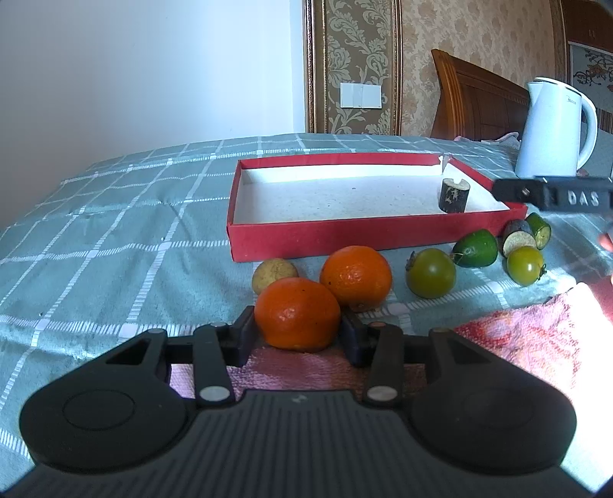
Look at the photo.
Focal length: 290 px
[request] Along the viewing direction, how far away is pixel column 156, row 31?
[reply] 61.1 centimeters
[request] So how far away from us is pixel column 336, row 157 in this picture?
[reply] 37.6 centimeters
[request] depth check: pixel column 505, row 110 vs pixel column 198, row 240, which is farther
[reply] pixel column 505, row 110
